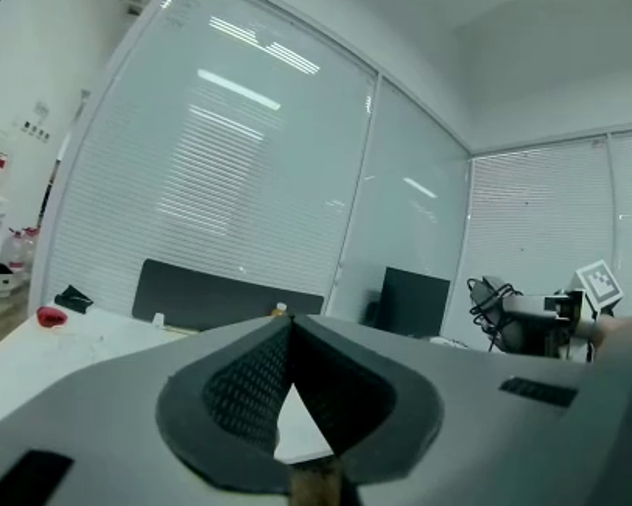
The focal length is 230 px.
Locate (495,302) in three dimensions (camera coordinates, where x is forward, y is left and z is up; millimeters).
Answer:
(301, -254, -80)

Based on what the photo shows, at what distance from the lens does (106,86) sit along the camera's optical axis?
1.667 feet

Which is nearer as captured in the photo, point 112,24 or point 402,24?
point 402,24

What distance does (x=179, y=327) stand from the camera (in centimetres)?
80.4

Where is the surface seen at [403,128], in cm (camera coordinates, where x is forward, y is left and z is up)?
(127.3, -56.1, 74.2)

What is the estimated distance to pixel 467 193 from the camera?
1.722 meters

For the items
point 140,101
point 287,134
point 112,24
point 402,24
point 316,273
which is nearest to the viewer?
point 140,101

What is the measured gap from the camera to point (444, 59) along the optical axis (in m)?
1.478

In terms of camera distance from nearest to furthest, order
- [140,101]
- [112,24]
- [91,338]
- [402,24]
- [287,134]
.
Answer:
[91,338], [140,101], [287,134], [402,24], [112,24]

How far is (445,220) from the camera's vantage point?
5.187 ft

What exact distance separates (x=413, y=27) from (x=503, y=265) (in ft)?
6.334

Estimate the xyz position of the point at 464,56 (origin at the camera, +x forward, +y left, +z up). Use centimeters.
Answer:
(167.7, -160.9, 189.8)

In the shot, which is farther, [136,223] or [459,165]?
[459,165]

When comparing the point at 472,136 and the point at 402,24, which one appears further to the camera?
the point at 472,136

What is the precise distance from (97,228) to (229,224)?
0.481m

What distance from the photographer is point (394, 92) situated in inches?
47.56

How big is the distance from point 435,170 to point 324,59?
1.028 metres

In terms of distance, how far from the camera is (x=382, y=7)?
42.49 inches

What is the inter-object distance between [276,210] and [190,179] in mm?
358

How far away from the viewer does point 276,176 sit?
91.3 centimetres

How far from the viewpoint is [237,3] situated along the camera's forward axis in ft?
2.179

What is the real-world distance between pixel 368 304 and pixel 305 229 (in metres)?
0.558

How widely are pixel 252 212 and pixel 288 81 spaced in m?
0.624
